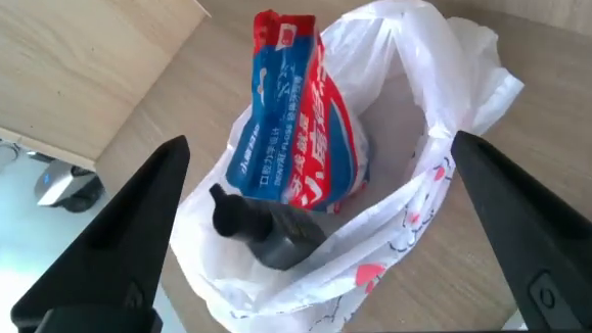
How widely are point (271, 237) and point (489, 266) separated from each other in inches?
6.93

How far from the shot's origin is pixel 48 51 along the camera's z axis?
0.454 meters

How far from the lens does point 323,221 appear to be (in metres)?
0.336

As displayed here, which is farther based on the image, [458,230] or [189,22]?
[189,22]

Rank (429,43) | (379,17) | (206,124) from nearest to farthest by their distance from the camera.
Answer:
(429,43) < (379,17) < (206,124)

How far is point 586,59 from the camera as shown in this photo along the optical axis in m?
0.287

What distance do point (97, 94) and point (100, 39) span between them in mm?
88

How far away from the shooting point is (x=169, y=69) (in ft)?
1.865

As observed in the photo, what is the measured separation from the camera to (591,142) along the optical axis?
0.869ft

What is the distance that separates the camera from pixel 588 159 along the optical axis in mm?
262

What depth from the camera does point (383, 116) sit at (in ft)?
1.117

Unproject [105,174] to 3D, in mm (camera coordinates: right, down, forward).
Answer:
(-319, 12, 557)

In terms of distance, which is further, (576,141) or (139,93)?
(139,93)

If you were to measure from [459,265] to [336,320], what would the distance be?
0.112m

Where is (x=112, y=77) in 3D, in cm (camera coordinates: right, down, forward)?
(-29.1, -14.3, 52.5)

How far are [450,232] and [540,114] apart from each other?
12.9 centimetres

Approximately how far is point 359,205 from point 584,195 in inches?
6.89

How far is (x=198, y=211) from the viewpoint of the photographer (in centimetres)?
34.4

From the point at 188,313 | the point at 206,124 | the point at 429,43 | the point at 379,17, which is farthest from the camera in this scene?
the point at 206,124

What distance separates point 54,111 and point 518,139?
1.972 ft

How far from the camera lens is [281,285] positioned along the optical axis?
0.278 metres

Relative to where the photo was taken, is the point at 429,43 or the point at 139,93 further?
the point at 139,93

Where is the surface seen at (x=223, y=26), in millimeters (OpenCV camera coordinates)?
(-118, -232, 543)
